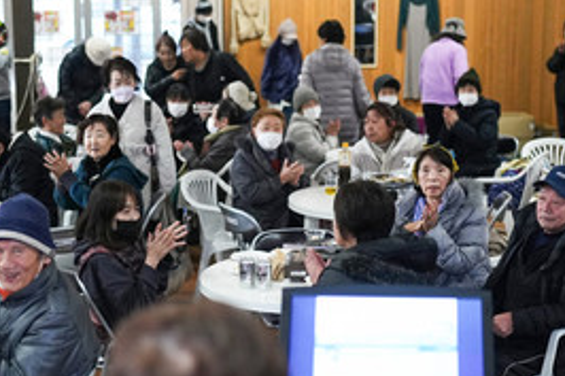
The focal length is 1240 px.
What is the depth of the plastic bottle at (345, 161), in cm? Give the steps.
Edge pixels: (344, 141), (344, 184)
Real size ≈ 26.5 cm
Apparent size = 184 - 141 = 43 px
Distance from the camera = focal length * real size / apparent size = 1240 * 26.5 / 43 = 764.2 cm
